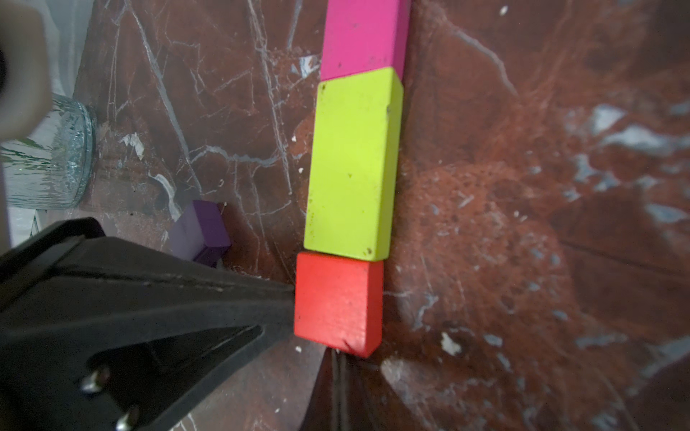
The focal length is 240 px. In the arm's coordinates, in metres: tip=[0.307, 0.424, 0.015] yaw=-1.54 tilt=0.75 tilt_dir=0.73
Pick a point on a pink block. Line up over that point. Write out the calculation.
Pink block: pixel (365, 35)
Going straight down, the gripper lands at: (343, 351)
Error right in the picture ~ 0.017 m
Error up in the picture ~ 0.108 m
Picture right, in the arm's axes = (cos(yaw), sin(yaw)) = (cos(-1.54), sin(-1.54)) = (0.031, -1.000)
Picture up, in the arm's axes = (-sin(yaw), cos(yaw)) = (1.000, 0.031)
Move = error right * picture right + error up * picture up = 0.017 * (0.031, -1.000) + 0.108 * (1.000, 0.031) = (0.109, -0.014) m
Goal = tip + move = (0.307, 0.424) + (0.109, -0.014) = (0.416, 0.410) m
Length of the move = sqrt(0.109**2 + (-0.014)**2) = 0.110 m
Lined up already (within 0.02 m)? 0.110 >= 0.02, so no
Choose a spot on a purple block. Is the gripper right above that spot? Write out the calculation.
Purple block: pixel (199, 240)
Going straight down, the gripper lands at: (343, 351)
Error right in the picture ~ -0.077 m
Error up in the picture ~ 0.041 m
Picture right, in the arm's axes = (cos(yaw), sin(yaw)) = (cos(-1.54), sin(-1.54)) = (0.031, -1.000)
Picture up, in the arm's axes = (-sin(yaw), cos(yaw)) = (1.000, 0.031)
Move = error right * picture right + error up * picture up = -0.077 * (0.031, -1.000) + 0.041 * (1.000, 0.031) = (0.039, 0.078) m
Goal = tip + move = (0.307, 0.424) + (0.039, 0.078) = (0.346, 0.502) m
Length of the move = sqrt(0.039**2 + 0.078**2) = 0.087 m
Lined up (within 0.02 m)? 0.087 >= 0.02, so no
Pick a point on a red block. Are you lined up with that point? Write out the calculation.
Red block: pixel (339, 291)
Going straight down, the gripper lands at: (343, 351)
Error right in the picture ~ 0.007 m
Error up in the picture ~ 0.026 m
Picture right, in the arm's axes = (cos(yaw), sin(yaw)) = (cos(-1.54), sin(-1.54)) = (0.031, -1.000)
Picture up, in the arm's axes = (-sin(yaw), cos(yaw)) = (1.000, 0.031)
Move = error right * picture right + error up * picture up = 0.007 * (0.031, -1.000) + 0.026 * (1.000, 0.031) = (0.026, -0.006) m
Goal = tip + move = (0.307, 0.424) + (0.026, -0.006) = (0.333, 0.418) m
Length of the move = sqrt(0.026**2 + (-0.006)**2) = 0.027 m
Lined up (within 0.02 m)? 0.027 >= 0.02, so no
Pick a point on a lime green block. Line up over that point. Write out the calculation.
Lime green block: pixel (358, 101)
Going straight down, the gripper lands at: (343, 351)
Error right in the picture ~ 0.015 m
Error up in the picture ~ 0.087 m
Picture right, in the arm's axes = (cos(yaw), sin(yaw)) = (cos(-1.54), sin(-1.54)) = (0.031, -1.000)
Picture up, in the arm's axes = (-sin(yaw), cos(yaw)) = (1.000, 0.031)
Move = error right * picture right + error up * picture up = 0.015 * (0.031, -1.000) + 0.087 * (1.000, 0.031) = (0.087, -0.012) m
Goal = tip + move = (0.307, 0.424) + (0.087, -0.012) = (0.394, 0.412) m
Length of the move = sqrt(0.087**2 + (-0.012)**2) = 0.088 m
Lined up already (within 0.02 m)? 0.088 >= 0.02, so no
